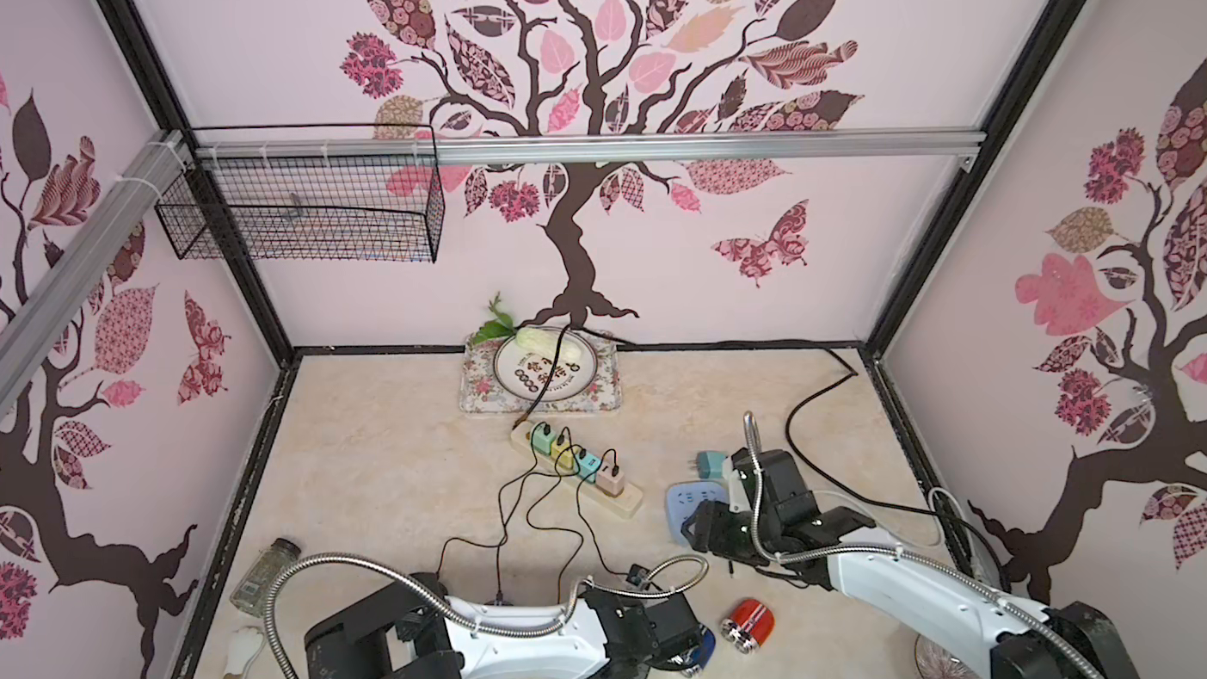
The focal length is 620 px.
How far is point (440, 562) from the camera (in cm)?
93.4
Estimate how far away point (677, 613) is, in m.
0.67
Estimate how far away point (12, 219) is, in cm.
64.7
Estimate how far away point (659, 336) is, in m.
1.27
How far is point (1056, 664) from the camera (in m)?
0.43
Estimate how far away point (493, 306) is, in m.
1.20
